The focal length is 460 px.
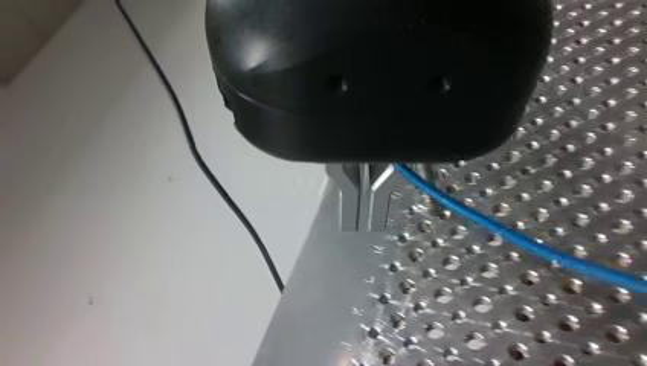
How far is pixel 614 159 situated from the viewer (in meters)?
0.27

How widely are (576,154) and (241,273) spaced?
92.3 cm

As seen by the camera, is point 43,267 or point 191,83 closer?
point 43,267

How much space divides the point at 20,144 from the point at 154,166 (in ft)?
2.29

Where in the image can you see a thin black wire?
[199,160]

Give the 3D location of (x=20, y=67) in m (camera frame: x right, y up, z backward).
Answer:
(-1.379, 0.581, -2.076)

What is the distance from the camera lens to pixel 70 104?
1794 millimetres

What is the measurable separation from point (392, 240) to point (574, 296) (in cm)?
9.9

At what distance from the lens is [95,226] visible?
4.454 feet

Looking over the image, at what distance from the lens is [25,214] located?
1489mm

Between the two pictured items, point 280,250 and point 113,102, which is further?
point 113,102

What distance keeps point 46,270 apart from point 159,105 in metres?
0.64

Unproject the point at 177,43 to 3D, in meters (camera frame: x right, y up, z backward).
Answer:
(-0.588, 0.600, -1.812)

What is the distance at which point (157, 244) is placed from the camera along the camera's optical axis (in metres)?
1.24

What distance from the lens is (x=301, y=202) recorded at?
1159 millimetres

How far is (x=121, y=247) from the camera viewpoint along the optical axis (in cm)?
127.6

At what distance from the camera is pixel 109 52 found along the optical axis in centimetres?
194.3

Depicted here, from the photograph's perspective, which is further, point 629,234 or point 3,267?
point 3,267
